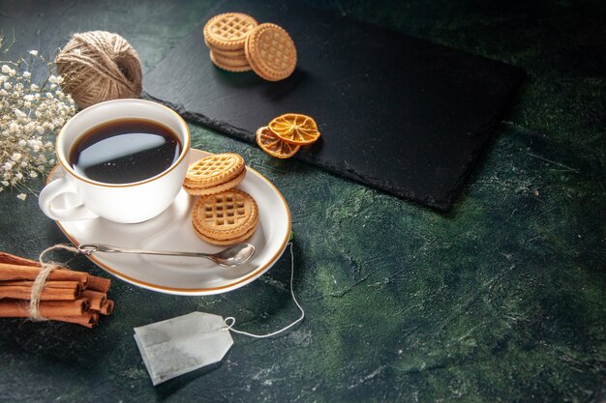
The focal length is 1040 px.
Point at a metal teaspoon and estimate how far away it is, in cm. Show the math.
Location: (219, 257)
Edge pixels: (77, 247), (252, 255)
Size in pixels = √((252 - 77)² + (255 - 247)²) = 175 px
True size ≈ 11.5 cm
Distance from the camera = focal length × true size / size in pixels = 1040 × 11.5 / 175 = 68.3 cm
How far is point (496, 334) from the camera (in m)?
0.700
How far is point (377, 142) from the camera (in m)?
0.832
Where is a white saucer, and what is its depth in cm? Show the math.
Location: (184, 240)
Edge pixels: (74, 244), (288, 236)
Size in pixels = √((288 - 74)² + (244 - 236)²) = 214 px
True size ≈ 14.4 cm
Distance from the camera = focal length × true size / size in pixels = 1040 × 14.4 / 214 = 70.0 cm
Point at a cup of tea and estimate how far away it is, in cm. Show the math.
Location: (119, 163)
Edge pixels: (40, 206), (185, 125)
Size in pixels = √((185 - 40)² + (206 - 125)²) = 166 px
True size ≈ 11.0 cm
Distance from the camera = focal length × true size / size in pixels = 1040 × 11.0 / 166 = 68.9 cm
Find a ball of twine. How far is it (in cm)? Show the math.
Location: (99, 68)
Edge pixels: (55, 60), (141, 75)
Size in pixels = √((141 - 55)² + (75 - 60)²) = 87 px
True size ≈ 6.7 cm
Distance from the camera = focal length × true size / size in pixels = 1040 × 6.7 / 87 = 80.1 cm
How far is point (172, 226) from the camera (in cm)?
71.0
